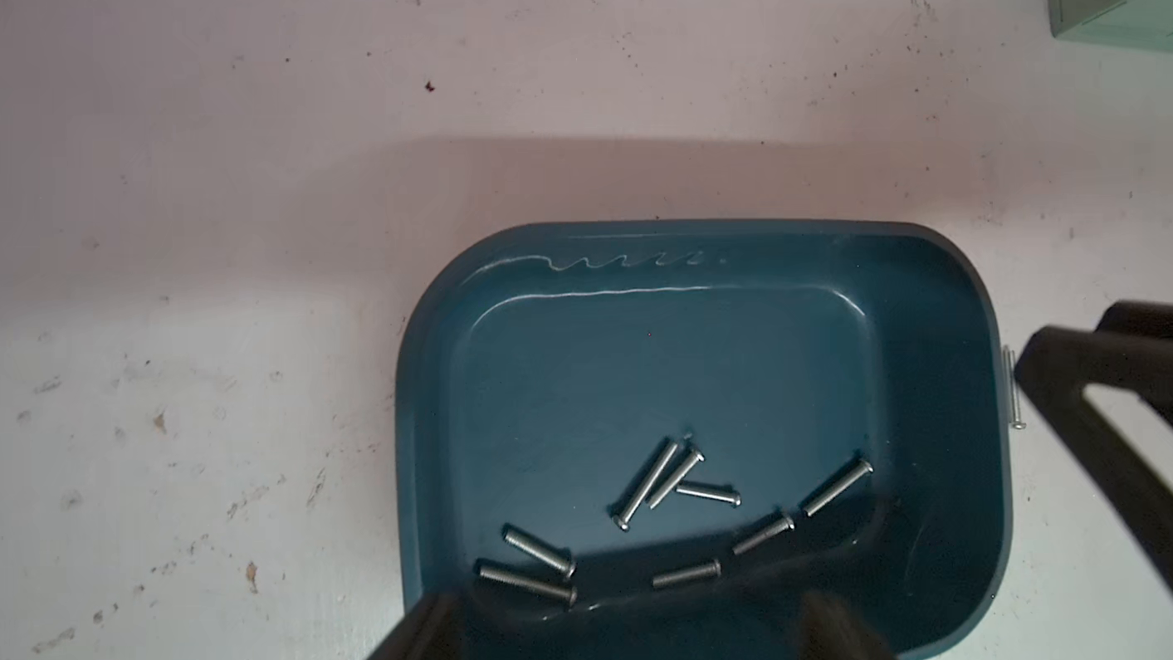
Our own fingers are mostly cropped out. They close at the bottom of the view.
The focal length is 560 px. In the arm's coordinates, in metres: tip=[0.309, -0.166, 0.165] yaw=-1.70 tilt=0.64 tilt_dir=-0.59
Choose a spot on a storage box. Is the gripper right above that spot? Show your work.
Storage box: at (647, 374)
Going straight down, the gripper lands at: (513, 472)
Offset right in the picture ≈ 0.060 m
Offset up in the picture ≈ 0.039 m
Picture right, in the arm's axes = (cos(yaw), sin(yaw)) = (cos(-1.70), sin(-1.70)) = (-0.129, -0.992)
Picture up, in the arm's axes = (-sin(yaw), cos(yaw)) = (0.992, -0.129)
Move = offset right * picture right + offset up * picture up = 0.060 * (-0.129, -0.992) + 0.039 * (0.992, -0.129) = (0.031, -0.065) m
New position = tip + move = (0.309, -0.166) + (0.031, -0.065) = (0.340, -0.231) m
Length of the move = sqrt(0.031^2 + (-0.065)^2) = 0.072 m
Lined up (within 0.02 m)? 0.072 >= 0.02, so no
